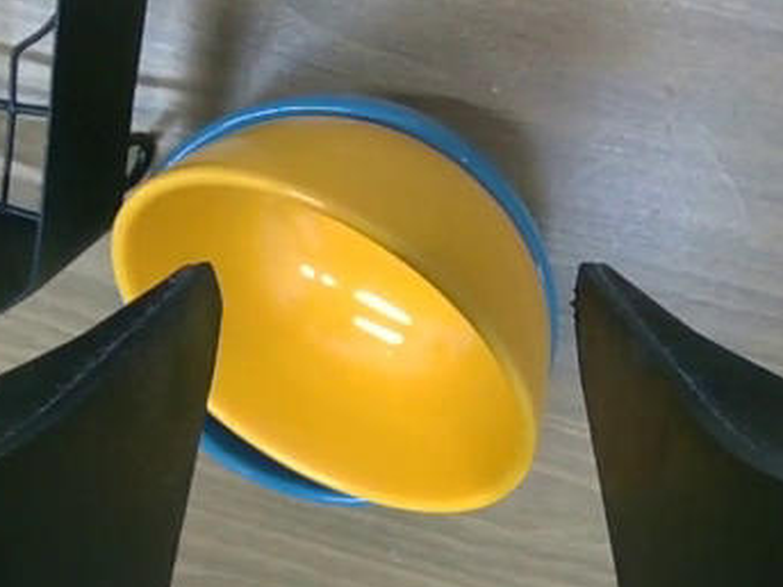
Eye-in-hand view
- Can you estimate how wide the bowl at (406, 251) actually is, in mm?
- Close to 107 millimetres.
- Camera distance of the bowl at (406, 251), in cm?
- 17.6 centimetres.
